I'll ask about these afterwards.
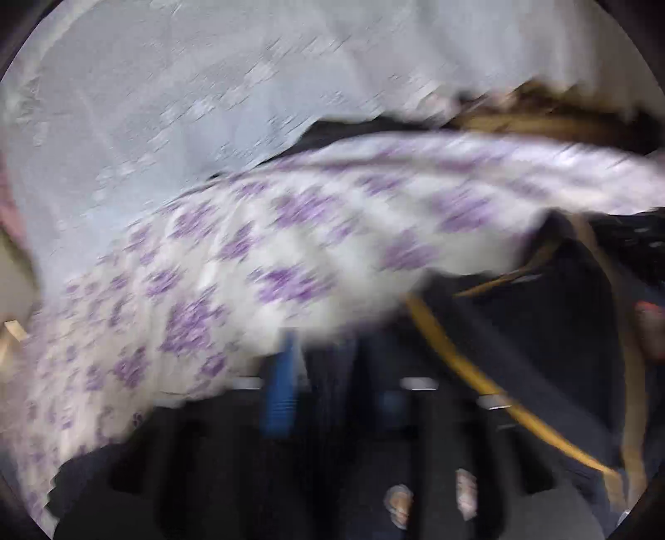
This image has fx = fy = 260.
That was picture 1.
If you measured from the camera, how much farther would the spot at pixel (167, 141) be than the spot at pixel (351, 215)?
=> 135mm
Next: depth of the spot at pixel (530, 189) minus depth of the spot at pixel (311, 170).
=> -102mm
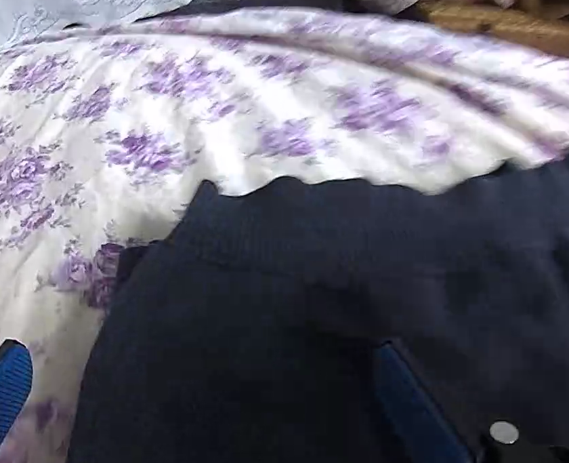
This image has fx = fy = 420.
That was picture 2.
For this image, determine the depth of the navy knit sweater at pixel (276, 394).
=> 133mm
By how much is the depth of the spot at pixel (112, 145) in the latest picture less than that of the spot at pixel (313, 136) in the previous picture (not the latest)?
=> 143mm
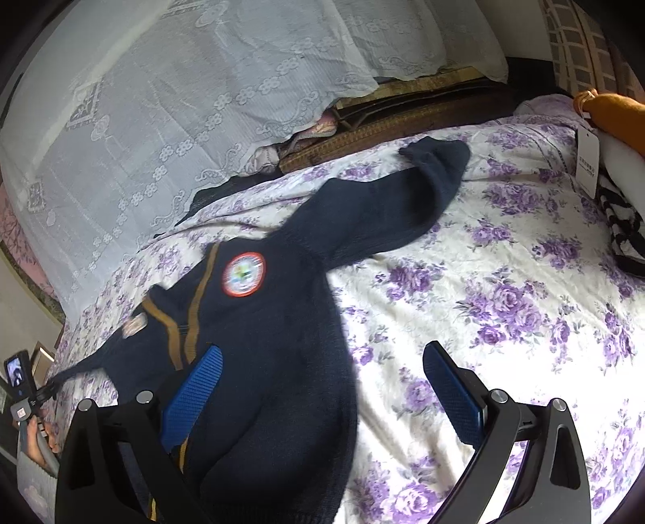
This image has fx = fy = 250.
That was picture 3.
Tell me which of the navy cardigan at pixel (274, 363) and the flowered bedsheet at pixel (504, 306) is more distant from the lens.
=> The navy cardigan
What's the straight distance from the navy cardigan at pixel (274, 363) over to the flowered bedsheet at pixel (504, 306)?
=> 189mm
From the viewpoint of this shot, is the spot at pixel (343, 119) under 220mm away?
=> No
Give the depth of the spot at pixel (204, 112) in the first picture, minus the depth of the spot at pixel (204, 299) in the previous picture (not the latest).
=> 177mm
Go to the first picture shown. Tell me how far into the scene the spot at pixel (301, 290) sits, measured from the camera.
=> 174mm
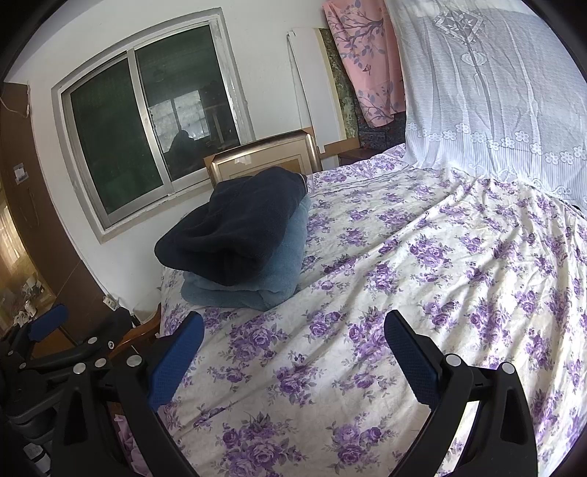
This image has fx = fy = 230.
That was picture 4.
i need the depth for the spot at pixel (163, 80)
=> 842mm
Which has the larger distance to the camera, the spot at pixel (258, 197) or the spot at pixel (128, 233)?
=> The spot at pixel (128, 233)
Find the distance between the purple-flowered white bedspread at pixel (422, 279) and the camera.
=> 288mm
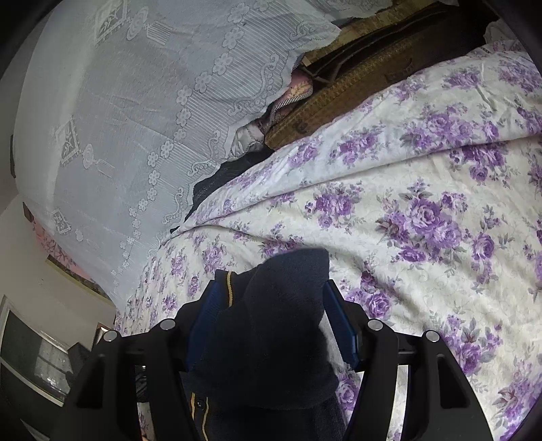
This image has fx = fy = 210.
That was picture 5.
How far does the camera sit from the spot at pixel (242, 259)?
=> 281mm
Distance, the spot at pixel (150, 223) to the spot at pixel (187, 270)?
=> 377mm
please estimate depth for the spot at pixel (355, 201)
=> 177mm
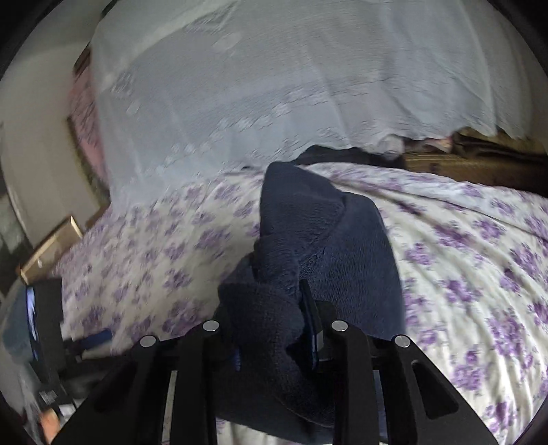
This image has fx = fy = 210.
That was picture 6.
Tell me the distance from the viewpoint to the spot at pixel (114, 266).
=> 393mm
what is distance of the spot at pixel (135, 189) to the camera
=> 702mm
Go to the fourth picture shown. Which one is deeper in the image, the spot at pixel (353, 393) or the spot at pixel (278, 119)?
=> The spot at pixel (278, 119)
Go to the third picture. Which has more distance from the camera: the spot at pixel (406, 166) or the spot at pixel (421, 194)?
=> The spot at pixel (406, 166)
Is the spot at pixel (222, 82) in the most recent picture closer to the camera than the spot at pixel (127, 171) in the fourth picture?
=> Yes
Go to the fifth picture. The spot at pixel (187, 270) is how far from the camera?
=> 406mm
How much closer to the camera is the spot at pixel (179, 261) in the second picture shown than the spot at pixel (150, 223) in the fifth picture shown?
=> 488mm
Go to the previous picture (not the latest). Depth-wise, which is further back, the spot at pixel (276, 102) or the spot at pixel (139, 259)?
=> The spot at pixel (139, 259)
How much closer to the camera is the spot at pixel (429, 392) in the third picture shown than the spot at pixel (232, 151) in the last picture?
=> 469mm
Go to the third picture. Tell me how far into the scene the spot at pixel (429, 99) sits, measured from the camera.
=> 461mm
